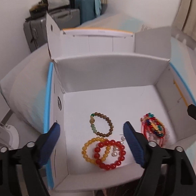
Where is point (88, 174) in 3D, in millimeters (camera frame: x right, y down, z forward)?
(-17, 162, 174)

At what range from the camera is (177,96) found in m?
0.25

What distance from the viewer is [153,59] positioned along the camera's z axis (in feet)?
0.80

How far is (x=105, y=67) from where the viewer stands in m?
0.24

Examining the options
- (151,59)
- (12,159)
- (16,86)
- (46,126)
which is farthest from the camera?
(16,86)

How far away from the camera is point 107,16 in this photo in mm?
817

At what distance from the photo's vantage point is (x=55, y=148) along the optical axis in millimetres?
141

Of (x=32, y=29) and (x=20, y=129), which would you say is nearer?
(x=32, y=29)

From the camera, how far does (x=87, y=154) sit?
209mm

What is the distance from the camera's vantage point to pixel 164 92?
0.30m

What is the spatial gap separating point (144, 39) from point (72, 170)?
0.52 m

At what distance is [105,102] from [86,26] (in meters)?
0.66

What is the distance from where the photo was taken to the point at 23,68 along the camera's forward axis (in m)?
0.34

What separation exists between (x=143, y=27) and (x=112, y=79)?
0.95 m

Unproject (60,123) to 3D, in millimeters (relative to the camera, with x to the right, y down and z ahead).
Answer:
(-82, 56, 215)

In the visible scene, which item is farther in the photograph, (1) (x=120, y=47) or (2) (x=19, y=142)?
(2) (x=19, y=142)

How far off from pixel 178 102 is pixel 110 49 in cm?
34.8
